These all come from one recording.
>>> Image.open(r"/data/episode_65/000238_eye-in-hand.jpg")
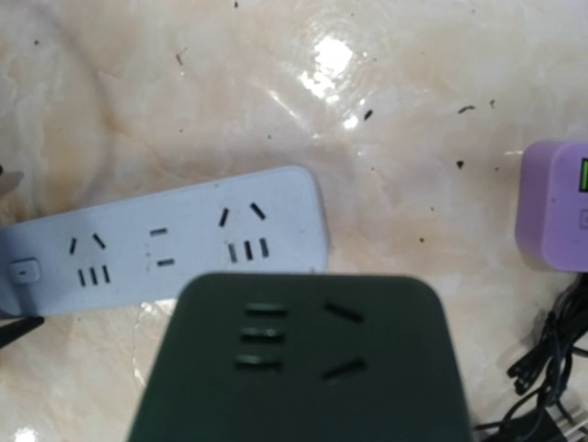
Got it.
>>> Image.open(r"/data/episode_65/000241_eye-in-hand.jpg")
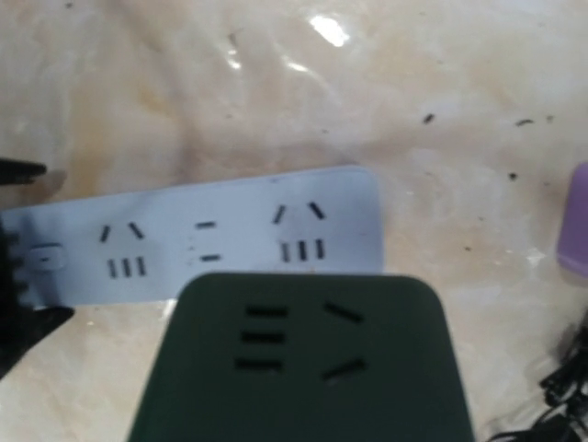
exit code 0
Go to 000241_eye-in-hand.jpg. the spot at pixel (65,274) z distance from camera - 0.182 m
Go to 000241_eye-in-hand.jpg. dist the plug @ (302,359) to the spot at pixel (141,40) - 0.167 m
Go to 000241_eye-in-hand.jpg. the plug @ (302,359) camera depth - 0.075 m
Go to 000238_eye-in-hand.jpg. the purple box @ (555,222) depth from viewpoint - 0.160 m
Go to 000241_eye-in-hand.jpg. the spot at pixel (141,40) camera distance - 0.191 m
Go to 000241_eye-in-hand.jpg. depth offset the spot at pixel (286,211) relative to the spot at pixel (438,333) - 0.090 m
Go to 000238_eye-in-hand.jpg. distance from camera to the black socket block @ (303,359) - 0.074 m
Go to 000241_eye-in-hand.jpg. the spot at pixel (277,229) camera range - 0.172 m
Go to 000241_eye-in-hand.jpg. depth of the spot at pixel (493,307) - 0.198 m
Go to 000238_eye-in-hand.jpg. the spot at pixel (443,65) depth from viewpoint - 0.186 m
